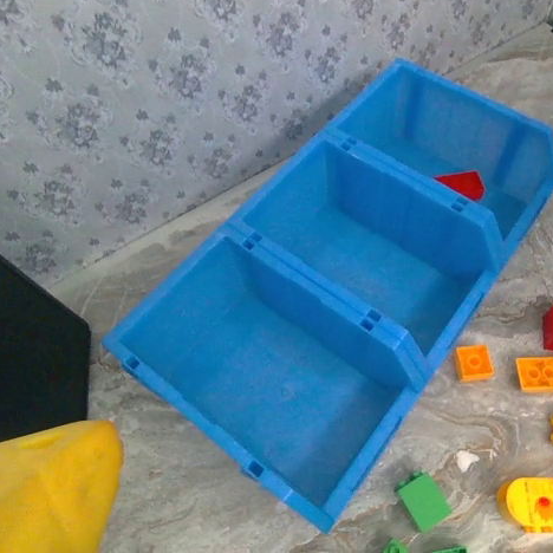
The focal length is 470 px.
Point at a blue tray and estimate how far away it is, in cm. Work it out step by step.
Location: (299, 333)
Endpoints: (256, 195), (454, 343)
Size in the image = √((454 − 256)² + (343 − 195)²) = 247 px
Real size ≈ 24.2 cm
Depth = focal length × real size ÷ size in the image = 470 × 24.2 ÷ 247 = 46.0 cm
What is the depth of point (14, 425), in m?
0.345
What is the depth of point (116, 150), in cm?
48.4
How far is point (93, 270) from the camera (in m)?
0.548
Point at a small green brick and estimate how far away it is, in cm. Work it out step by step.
Location: (421, 494)
Endpoints: (408, 509), (440, 491)
Size in the image = √((440 − 408)² + (509 − 491)²) = 37 px
Real size ≈ 3.2 cm
Depth = focal length × real size ÷ size in the image = 470 × 3.2 ÷ 37 = 40.6 cm
